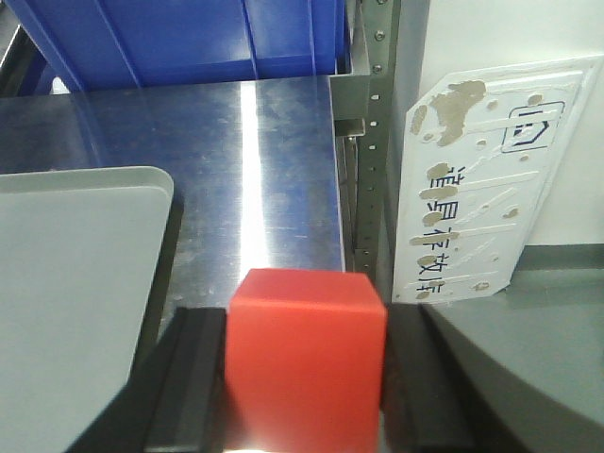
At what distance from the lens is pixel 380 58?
68.1cm

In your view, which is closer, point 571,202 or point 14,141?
point 14,141

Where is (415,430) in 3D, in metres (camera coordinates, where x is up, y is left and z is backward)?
(-0.036, -0.019, -0.077)

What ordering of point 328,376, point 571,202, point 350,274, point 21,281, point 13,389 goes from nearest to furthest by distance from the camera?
point 328,376 → point 350,274 → point 13,389 → point 21,281 → point 571,202

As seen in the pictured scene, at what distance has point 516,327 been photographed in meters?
1.147

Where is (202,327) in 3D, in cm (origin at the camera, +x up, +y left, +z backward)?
(-2.5, 2.1, -10.0)

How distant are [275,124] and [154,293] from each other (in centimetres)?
20.4

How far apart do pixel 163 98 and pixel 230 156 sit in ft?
0.414

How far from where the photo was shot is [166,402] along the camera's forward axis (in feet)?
0.261

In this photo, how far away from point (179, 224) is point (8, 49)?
0.394 metres

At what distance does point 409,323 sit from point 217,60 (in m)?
0.452

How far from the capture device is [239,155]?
0.433m

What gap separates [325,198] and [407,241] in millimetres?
655

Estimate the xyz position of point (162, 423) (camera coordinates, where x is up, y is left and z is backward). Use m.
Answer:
(-0.034, 0.022, -0.075)

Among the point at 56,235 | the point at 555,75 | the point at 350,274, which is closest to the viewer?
the point at 350,274

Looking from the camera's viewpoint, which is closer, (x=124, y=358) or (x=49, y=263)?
(x=124, y=358)

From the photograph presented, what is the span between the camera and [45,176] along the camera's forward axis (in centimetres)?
40.7

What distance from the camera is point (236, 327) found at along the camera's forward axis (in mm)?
92

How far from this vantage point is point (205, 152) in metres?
0.439

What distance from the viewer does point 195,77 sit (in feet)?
1.701

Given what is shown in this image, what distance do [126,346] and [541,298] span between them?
1.135 m

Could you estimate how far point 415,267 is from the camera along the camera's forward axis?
107.5 centimetres

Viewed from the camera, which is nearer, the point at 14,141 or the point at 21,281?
the point at 21,281
